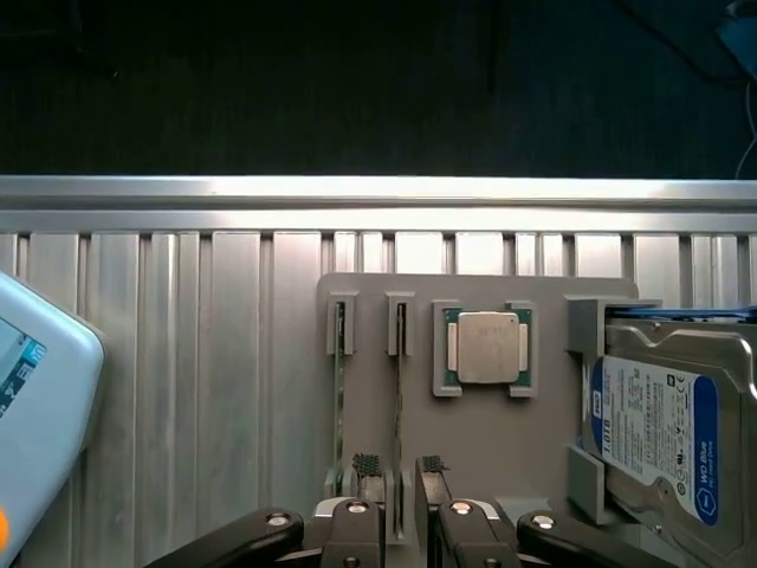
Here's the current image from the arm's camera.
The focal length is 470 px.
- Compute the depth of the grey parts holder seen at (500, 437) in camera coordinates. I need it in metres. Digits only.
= 0.294
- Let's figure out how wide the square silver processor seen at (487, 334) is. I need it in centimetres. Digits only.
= 3.7
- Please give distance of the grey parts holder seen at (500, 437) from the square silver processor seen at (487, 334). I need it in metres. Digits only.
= 0.068
